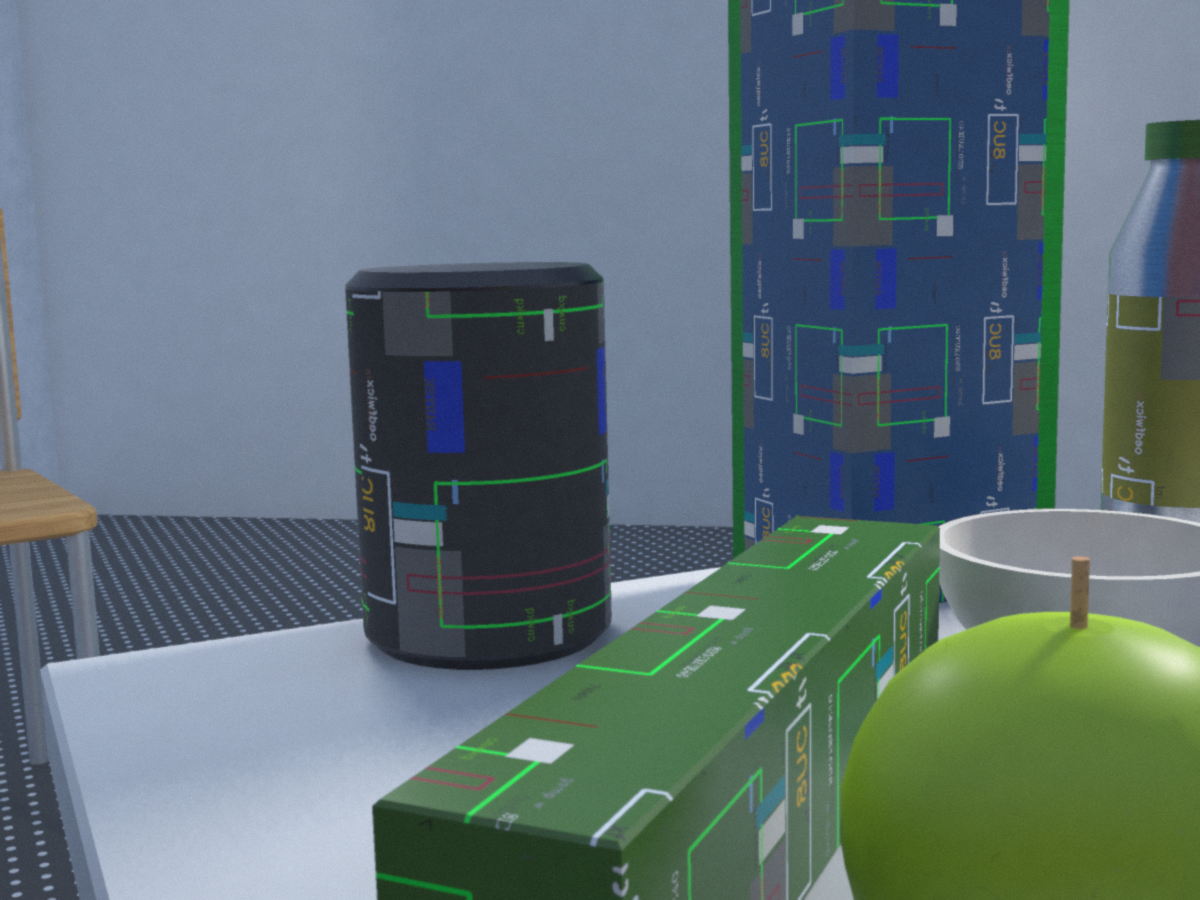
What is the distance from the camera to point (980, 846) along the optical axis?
18.7 cm

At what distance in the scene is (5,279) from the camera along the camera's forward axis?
2098mm

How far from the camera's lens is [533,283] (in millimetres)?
380

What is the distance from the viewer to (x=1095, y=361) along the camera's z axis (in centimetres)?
347.8

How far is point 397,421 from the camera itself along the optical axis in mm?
386

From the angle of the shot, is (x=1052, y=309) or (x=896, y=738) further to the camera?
(x=1052, y=309)

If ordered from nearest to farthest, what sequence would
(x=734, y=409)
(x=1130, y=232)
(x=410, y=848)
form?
1. (x=410, y=848)
2. (x=1130, y=232)
3. (x=734, y=409)

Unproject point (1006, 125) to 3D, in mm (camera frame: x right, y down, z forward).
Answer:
(124, -99, 435)

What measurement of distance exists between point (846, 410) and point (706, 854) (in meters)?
0.238

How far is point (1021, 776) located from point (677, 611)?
0.348 ft

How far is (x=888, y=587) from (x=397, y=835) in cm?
14.6

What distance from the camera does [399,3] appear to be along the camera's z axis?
144.53 inches

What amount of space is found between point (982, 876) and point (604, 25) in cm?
357.2

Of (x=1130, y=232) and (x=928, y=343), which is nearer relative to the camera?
(x=928, y=343)

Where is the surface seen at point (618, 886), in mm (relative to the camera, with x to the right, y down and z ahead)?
(2, 56, 181)

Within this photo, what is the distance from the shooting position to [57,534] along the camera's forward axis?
179.7cm

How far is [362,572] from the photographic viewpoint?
412mm

